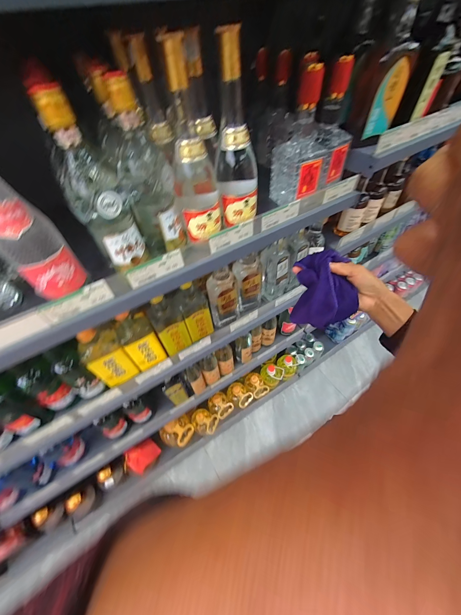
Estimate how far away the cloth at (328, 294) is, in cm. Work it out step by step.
Endpoints: (324, 249), (324, 329)
Physical size ≈ 14.1 cm
Size in the image = 329 - 249 = 80 px
Focal length ≈ 240 px
Depth = focal length × physical size / size in the image = 240 × 14.1 / 80 = 42.3 cm
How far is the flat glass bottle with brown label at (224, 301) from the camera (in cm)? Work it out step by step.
Endpoints: (218, 270), (229, 324)
Physical size ≈ 14.9 cm
Size in the image = √((229 - 218)² + (324 - 270)²) = 55 px
Depth = focal length × physical size / size in the image = 240 × 14.9 / 55 = 65.0 cm
